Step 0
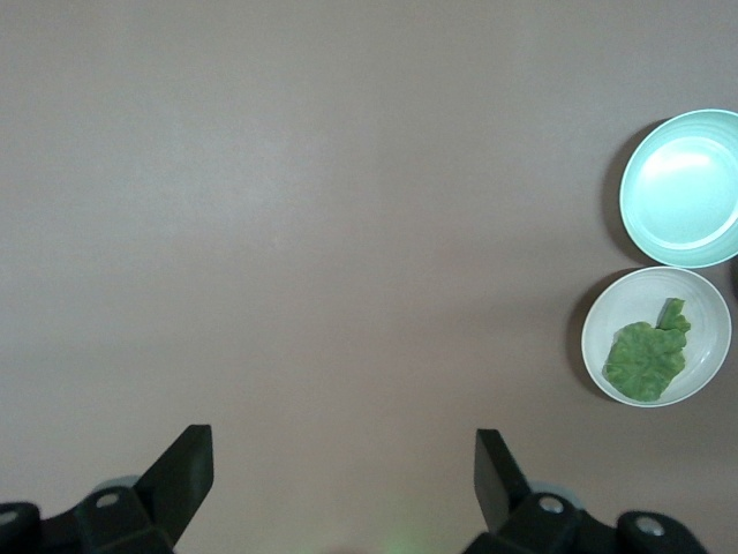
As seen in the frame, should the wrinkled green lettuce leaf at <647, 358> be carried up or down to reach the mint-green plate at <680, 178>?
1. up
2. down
1.
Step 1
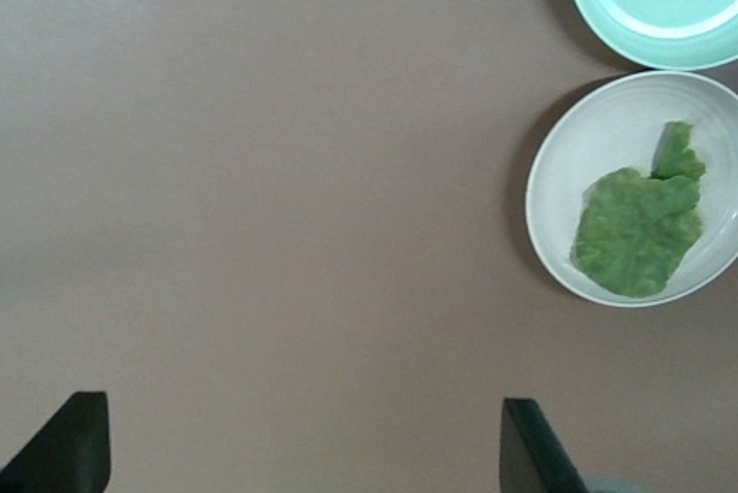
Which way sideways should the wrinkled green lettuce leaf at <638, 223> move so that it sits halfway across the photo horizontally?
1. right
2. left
2.
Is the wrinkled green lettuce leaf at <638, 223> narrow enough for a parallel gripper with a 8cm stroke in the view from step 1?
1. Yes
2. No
2.
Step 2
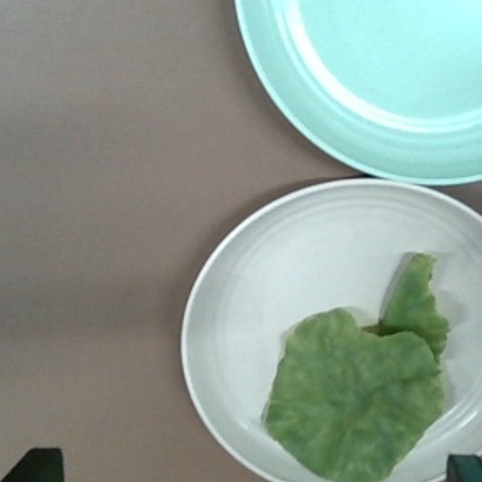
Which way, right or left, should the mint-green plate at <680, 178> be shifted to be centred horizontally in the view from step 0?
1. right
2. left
2.
